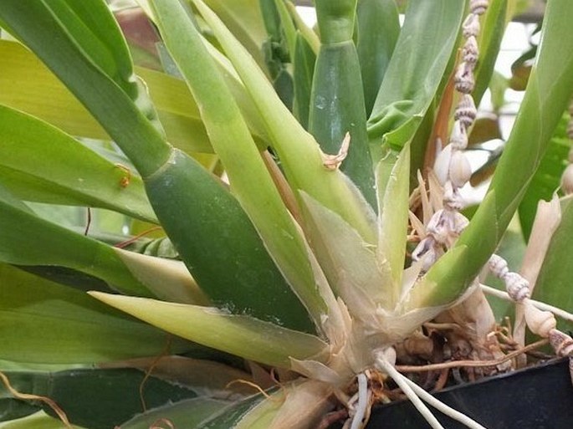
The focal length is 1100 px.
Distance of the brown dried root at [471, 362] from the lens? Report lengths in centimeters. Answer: 47.6cm
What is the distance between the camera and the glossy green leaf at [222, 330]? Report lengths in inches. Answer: 18.8in
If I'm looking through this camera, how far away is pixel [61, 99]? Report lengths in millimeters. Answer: 576mm
